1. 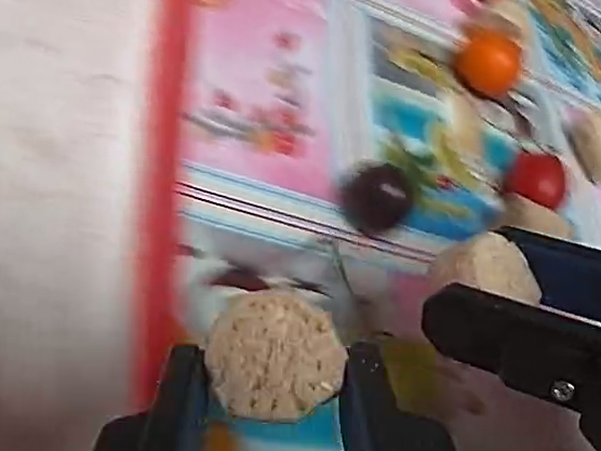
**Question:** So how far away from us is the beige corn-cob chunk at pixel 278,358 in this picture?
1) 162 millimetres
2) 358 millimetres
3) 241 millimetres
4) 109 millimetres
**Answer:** 4

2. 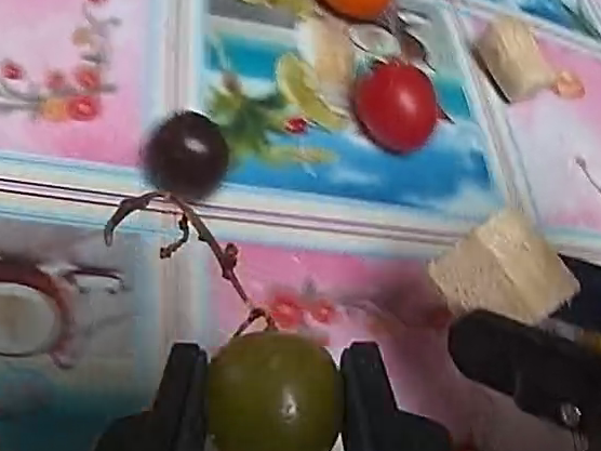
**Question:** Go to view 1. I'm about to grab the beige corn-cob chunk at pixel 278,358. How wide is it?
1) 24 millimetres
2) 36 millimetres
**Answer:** 1

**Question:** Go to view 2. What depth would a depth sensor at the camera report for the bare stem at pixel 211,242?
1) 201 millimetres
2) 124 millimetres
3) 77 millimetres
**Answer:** 1

